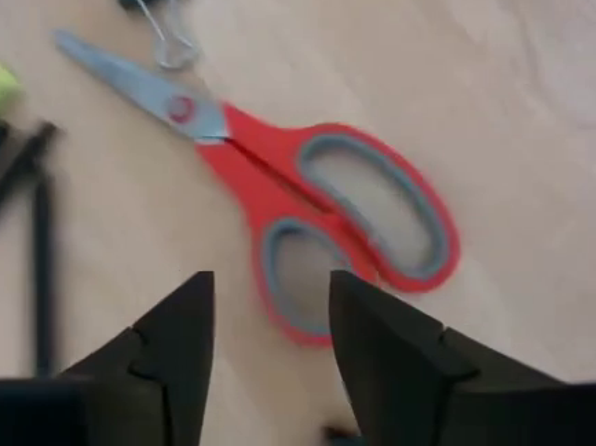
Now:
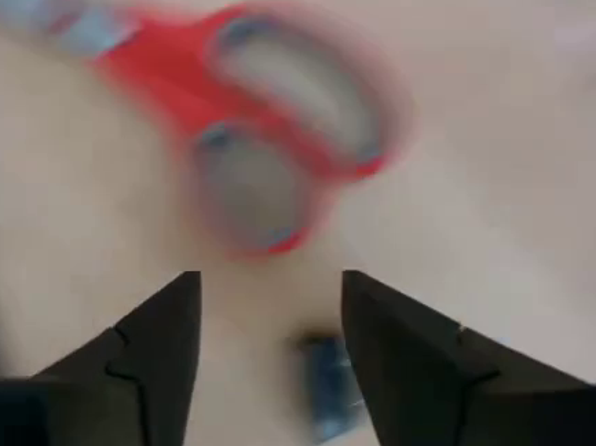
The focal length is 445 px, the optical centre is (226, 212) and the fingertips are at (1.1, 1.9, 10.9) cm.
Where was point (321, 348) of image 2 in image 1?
[344, 441]
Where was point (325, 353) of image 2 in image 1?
[347, 444]
